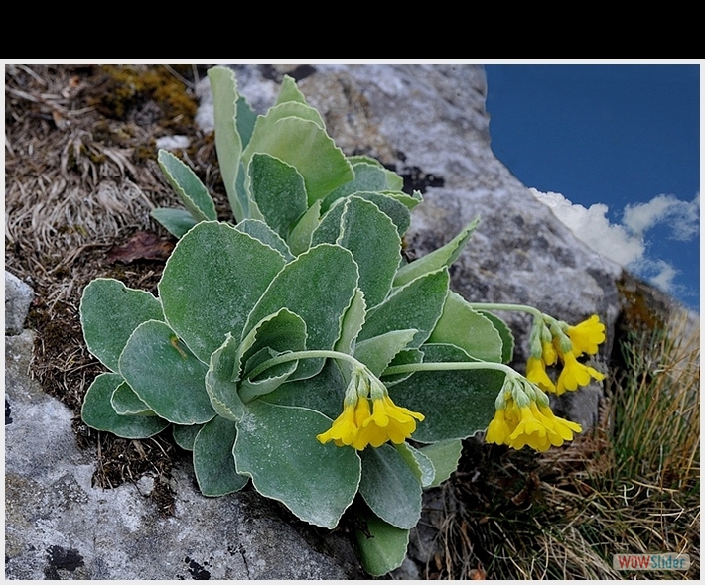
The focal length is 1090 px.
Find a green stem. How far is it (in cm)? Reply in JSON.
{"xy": [449, 367], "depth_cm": 46.7}
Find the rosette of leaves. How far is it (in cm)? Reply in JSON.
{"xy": [287, 309], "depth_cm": 46.4}
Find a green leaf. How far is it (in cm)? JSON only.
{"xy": [227, 134], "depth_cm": 57.1}
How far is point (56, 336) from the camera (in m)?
0.53
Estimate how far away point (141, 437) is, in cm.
49.2
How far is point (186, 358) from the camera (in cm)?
48.9
